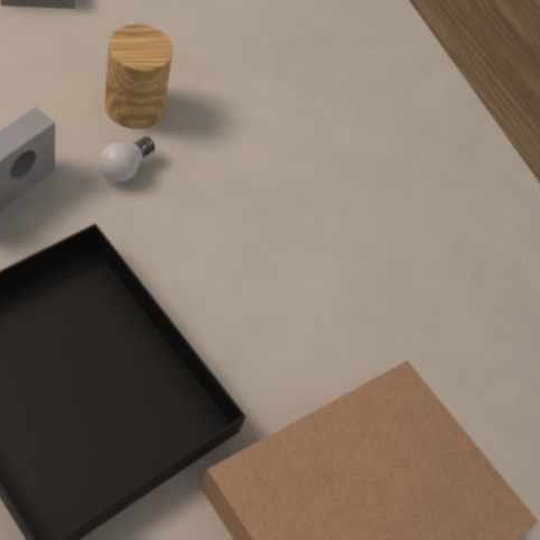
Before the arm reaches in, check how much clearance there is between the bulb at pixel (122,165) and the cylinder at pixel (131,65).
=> 2.2 cm
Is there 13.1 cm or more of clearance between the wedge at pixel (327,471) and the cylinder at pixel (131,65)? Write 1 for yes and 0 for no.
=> 1
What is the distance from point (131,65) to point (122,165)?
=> 7.4 cm
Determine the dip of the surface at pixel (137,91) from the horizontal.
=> 90°
